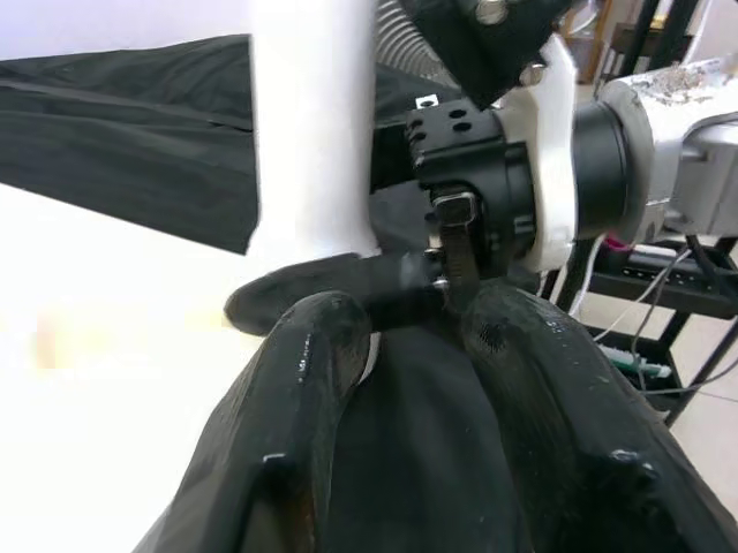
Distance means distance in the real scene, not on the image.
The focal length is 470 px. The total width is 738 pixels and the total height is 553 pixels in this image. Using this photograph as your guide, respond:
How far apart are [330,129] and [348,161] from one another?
12 mm

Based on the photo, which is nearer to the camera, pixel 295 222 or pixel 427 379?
pixel 295 222

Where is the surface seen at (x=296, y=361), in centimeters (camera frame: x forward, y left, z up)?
(6.7, 1.1, -1.2)

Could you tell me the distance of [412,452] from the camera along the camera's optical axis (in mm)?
196

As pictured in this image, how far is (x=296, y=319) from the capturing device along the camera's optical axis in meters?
0.078

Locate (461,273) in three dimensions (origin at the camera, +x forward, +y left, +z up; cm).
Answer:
(13.6, -2.5, 0.1)

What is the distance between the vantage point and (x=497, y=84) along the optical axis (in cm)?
11.9

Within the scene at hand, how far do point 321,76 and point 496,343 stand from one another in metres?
0.104

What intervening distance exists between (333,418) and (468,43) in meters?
0.091

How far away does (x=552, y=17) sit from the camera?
10.6cm

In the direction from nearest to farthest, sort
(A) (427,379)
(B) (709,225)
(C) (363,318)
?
1. (C) (363,318)
2. (B) (709,225)
3. (A) (427,379)

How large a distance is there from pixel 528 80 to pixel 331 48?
0.060m

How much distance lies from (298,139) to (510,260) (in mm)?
78

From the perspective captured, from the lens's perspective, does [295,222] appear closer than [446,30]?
No

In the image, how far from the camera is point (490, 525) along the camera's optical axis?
17.2 centimetres

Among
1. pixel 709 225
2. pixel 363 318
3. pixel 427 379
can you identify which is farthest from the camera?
pixel 427 379

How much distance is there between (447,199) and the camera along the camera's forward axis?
0.439 ft

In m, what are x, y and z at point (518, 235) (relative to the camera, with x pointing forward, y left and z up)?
(0.138, -0.042, 0.012)

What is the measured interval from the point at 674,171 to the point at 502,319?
0.093m

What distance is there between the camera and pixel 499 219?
13.5cm

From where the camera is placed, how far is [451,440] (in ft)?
0.658

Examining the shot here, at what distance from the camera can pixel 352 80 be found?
5.74 inches
